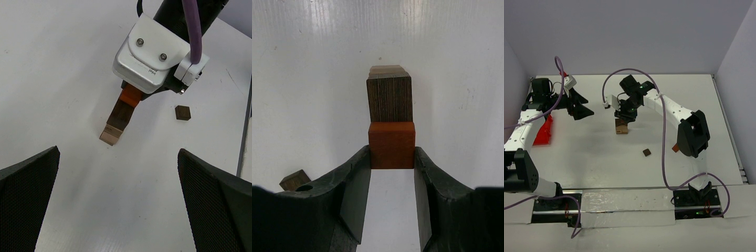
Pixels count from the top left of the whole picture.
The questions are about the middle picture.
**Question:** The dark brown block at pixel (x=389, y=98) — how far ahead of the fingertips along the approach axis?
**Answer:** about 20 mm

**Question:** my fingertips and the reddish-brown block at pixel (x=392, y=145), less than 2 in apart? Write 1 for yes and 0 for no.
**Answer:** 1

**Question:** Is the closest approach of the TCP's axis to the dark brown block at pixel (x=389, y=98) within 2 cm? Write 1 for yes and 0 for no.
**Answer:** 0

